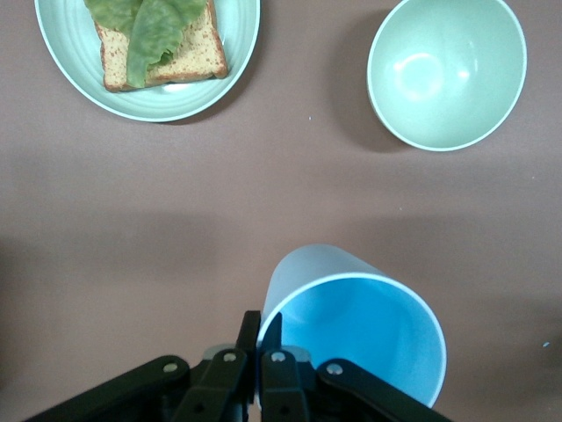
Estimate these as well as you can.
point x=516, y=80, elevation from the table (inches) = 2.0
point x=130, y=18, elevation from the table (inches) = 1.2
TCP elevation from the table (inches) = 8.2
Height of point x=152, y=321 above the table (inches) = 0.0
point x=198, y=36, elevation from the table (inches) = 0.9
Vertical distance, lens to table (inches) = 14.1
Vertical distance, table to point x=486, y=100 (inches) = 1.4
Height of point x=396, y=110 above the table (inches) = 0.7
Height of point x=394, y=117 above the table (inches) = 0.9
